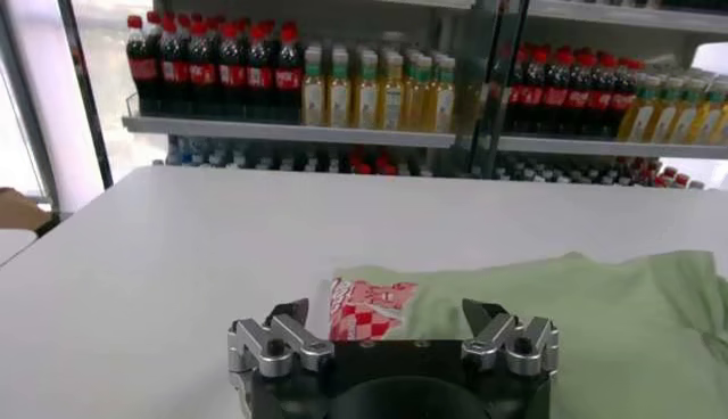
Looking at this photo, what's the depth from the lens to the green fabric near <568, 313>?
12.2in

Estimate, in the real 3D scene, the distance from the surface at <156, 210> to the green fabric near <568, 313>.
16.3in

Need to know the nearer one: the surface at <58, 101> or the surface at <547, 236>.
The surface at <547, 236>

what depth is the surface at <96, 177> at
68.3in

